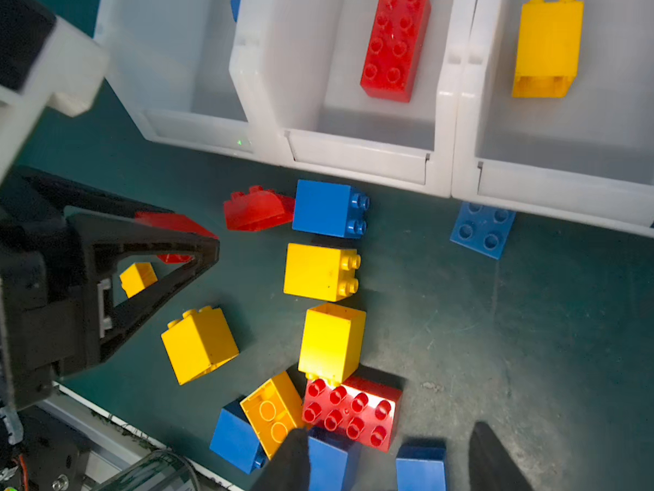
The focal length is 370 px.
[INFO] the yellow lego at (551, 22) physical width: 33 millimetres
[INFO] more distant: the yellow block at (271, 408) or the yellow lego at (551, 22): the yellow block
